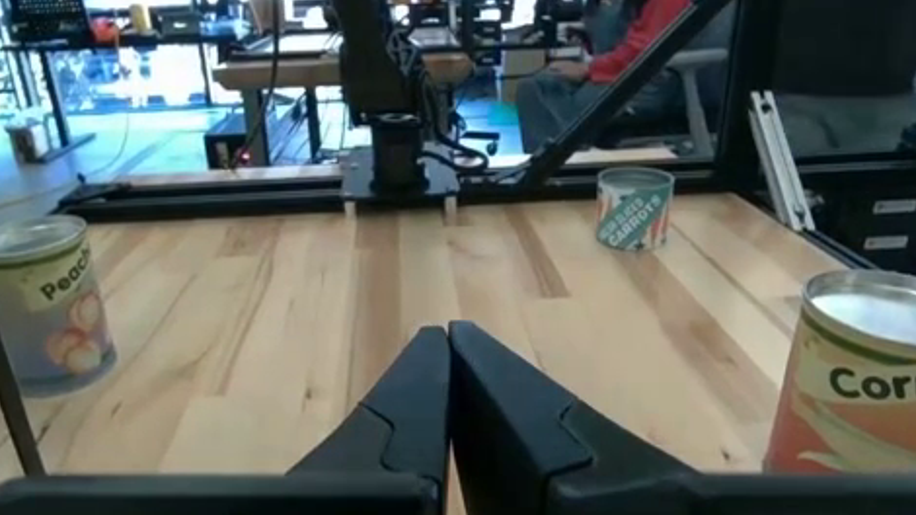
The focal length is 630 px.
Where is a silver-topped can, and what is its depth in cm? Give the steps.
Position in the image: (34, 254)
Endpoints: (25, 220), (65, 391)
Size in pixels = √((65 − 25)² + (391 − 220)²) = 176 px
True size ≈ 11.3 cm
Depth = focal length × true size ÷ size in pixels = 630 × 11.3 ÷ 176 = 40.4 cm
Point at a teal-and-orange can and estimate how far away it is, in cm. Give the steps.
Position in the image: (636, 188)
Endpoints: (599, 208), (669, 208)
Size in pixels = 669 − 599 = 70 px
True size ≈ 5.8 cm
Depth = focal length × true size ÷ size in pixels = 630 × 5.8 ÷ 70 = 52.2 cm
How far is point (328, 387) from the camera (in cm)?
39.8
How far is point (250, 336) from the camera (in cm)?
45.8
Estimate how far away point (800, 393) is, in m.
0.277
